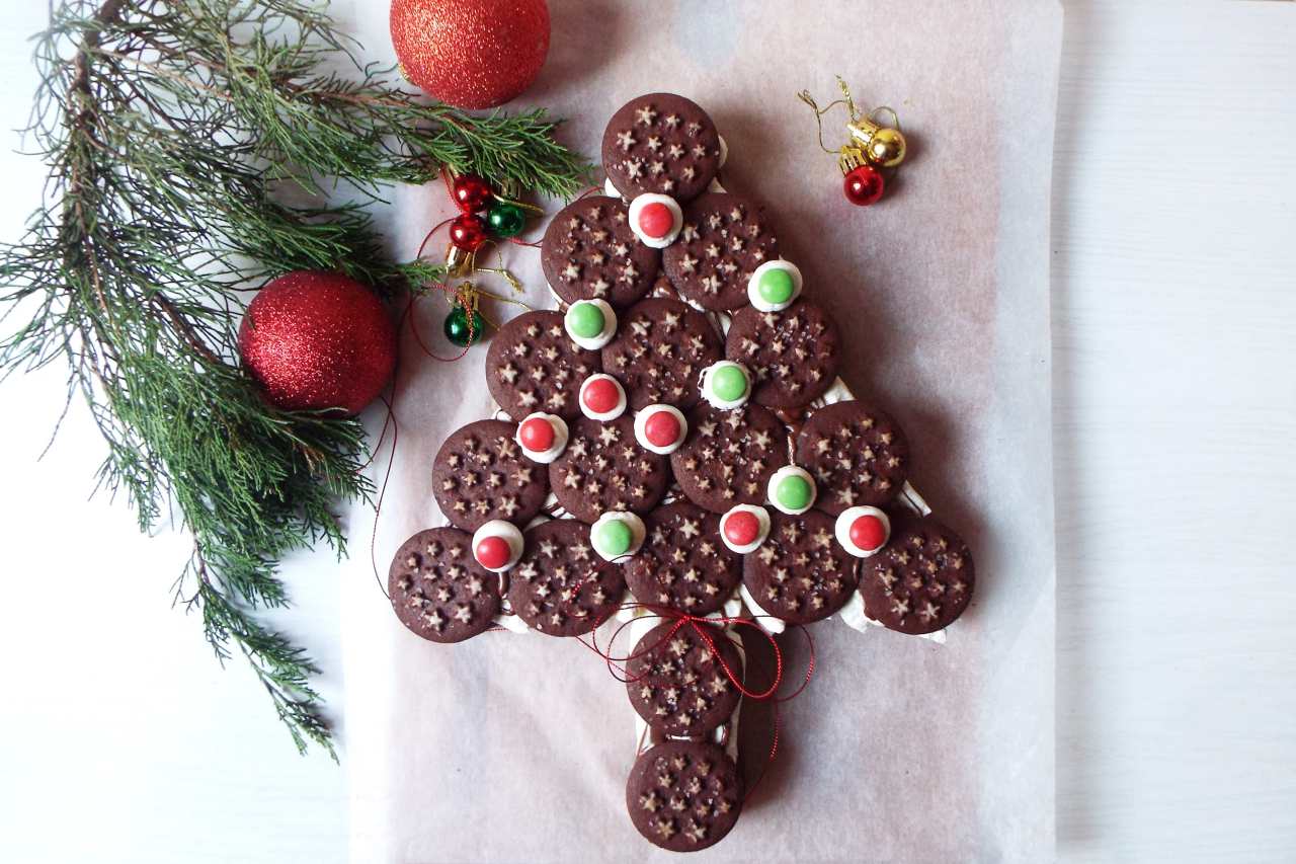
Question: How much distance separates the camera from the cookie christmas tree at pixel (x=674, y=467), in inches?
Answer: 17.2 in

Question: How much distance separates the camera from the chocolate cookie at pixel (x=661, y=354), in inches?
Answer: 17.1 in

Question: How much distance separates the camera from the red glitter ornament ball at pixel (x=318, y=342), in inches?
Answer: 16.7 in

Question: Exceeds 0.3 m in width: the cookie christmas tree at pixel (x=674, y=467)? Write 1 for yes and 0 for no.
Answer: 0

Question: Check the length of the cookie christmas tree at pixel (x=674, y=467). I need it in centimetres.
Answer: 28.0 cm

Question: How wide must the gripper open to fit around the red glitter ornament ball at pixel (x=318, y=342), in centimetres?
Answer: 5.8 cm

